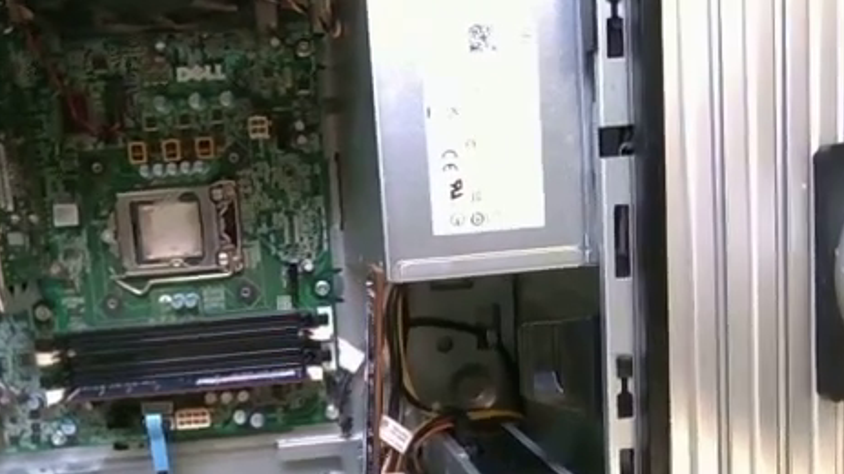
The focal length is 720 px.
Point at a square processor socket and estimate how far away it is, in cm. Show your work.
Pixel: (175, 232)
Edges: (117, 234), (239, 226)
Size in pixels = √((239 − 117)² + (234 − 226)²) = 122 px
True size ≈ 6.7 cm
Depth = focal length × true size ÷ size in pixels = 720 × 6.7 ÷ 122 = 39.5 cm
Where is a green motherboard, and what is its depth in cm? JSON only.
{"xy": [179, 135], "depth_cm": 39.5}
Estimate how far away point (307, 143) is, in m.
0.40
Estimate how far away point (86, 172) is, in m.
0.40
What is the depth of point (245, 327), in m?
0.41
